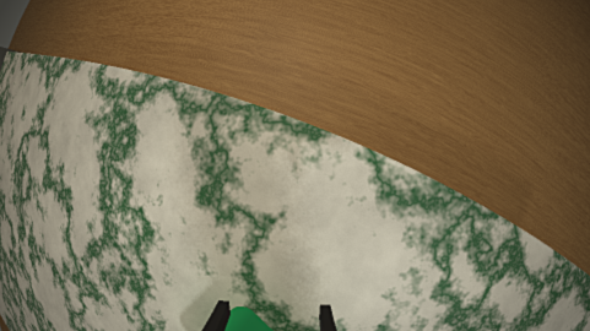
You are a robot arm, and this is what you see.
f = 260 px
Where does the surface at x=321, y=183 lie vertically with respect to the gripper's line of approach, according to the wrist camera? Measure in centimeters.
Up: 3.5 cm
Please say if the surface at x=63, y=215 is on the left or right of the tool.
Left
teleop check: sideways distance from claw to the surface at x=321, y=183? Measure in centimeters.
Right: 3.2 cm
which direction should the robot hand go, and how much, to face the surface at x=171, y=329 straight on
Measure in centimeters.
Left: 15.3 cm, then down: 15.0 cm
